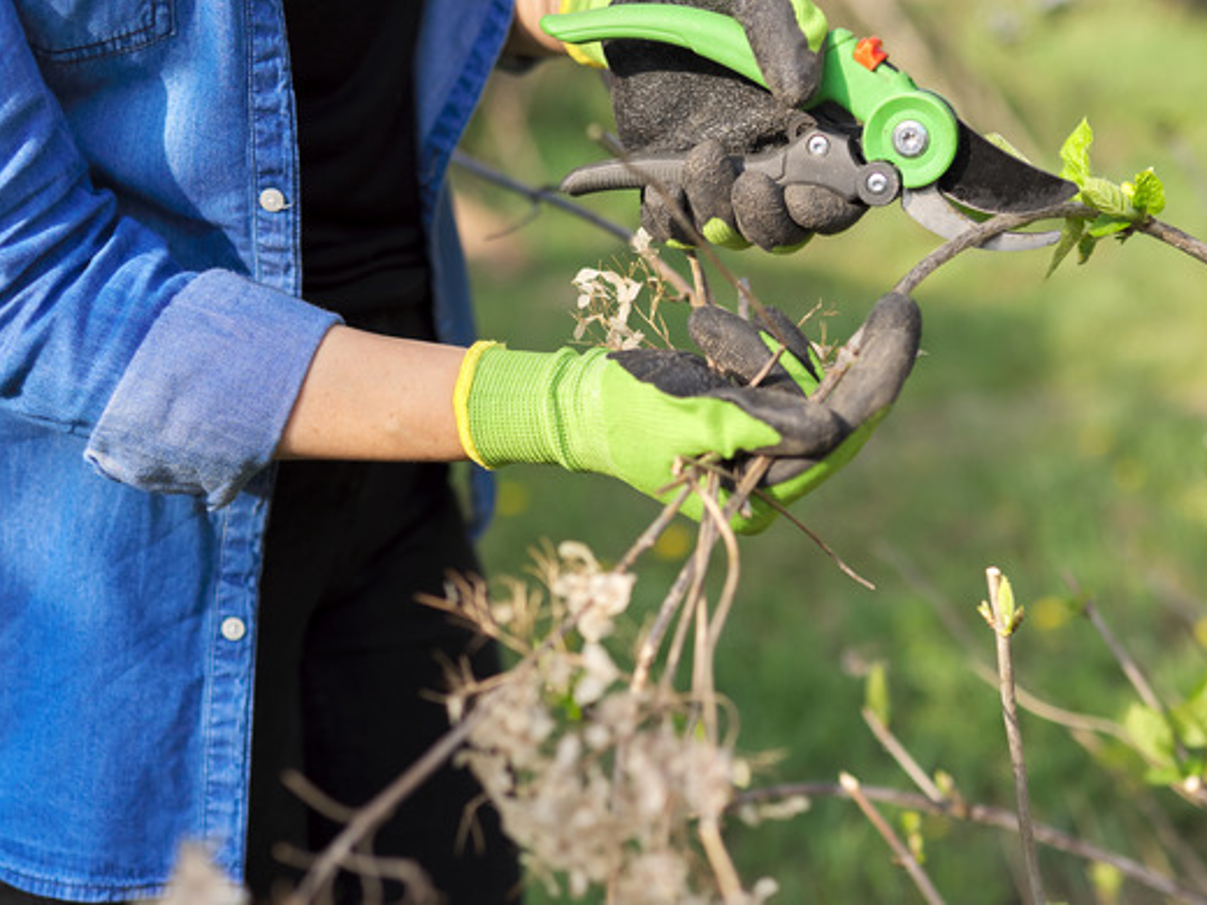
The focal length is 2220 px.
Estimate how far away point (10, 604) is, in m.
0.878
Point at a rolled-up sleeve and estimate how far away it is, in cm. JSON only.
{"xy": [210, 388], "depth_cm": 78.0}
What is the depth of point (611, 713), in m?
0.647
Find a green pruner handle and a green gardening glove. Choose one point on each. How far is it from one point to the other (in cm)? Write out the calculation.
Green pruner handle: pixel (841, 80), depth ~ 90.2 cm
Green gardening glove: pixel (688, 407), depth ~ 74.7 cm
Offset across the image ~ 14.0 cm
Depth offset = 90.2 - 74.7 = 15.5 cm
Total distance = sqrt(offset across the image**2 + depth offset**2) = sqrt(14.0**2 + 15.5**2) = 20.9 cm
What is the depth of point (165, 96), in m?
0.849
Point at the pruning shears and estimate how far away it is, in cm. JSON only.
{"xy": [827, 154], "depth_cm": 88.5}
